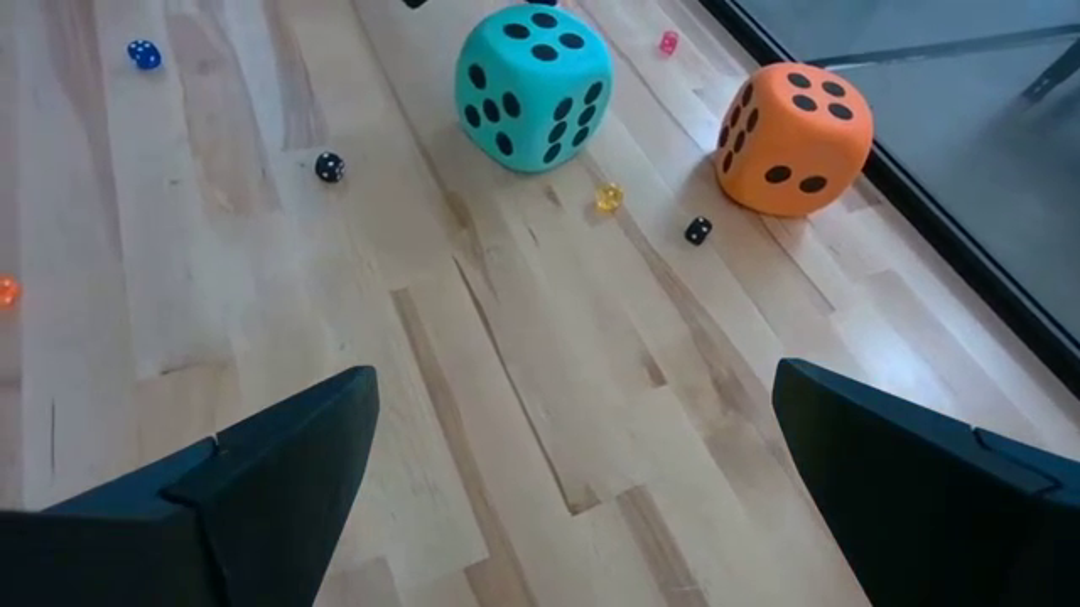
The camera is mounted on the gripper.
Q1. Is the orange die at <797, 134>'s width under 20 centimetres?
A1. yes

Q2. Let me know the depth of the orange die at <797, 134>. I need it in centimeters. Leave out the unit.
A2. 36

